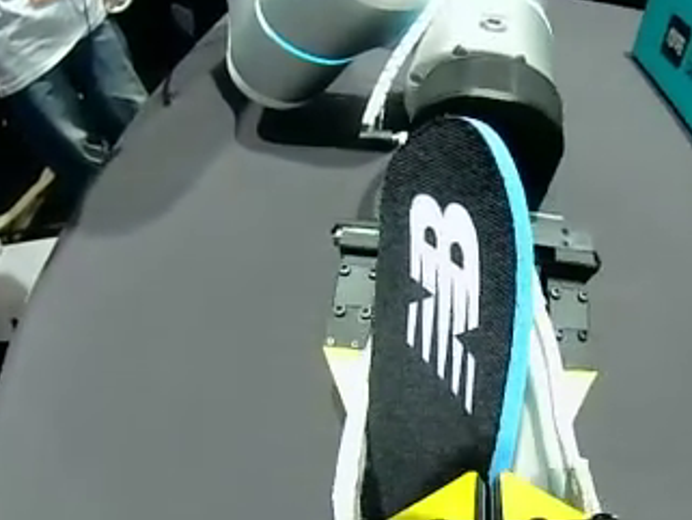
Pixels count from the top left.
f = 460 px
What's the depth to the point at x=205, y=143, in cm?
In this image, the depth of the point at x=205, y=143 is roughly 41.9 centimetres.

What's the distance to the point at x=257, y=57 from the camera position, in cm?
The distance between the lens and the point at x=257, y=57 is 32.1 centimetres.

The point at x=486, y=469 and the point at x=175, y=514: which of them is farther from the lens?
Between the point at x=486, y=469 and the point at x=175, y=514, the one lying at greater depth is the point at x=175, y=514.

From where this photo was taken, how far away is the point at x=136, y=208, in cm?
Measured from the camera, the point at x=136, y=208 is 37.1 centimetres away.

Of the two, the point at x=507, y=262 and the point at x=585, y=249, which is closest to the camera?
Of the two, the point at x=507, y=262 and the point at x=585, y=249, the one nearest the camera is the point at x=507, y=262.

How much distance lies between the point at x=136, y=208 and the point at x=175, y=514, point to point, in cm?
The point at x=175, y=514 lies at a distance from the point at x=136, y=208 of about 25.5 centimetres.

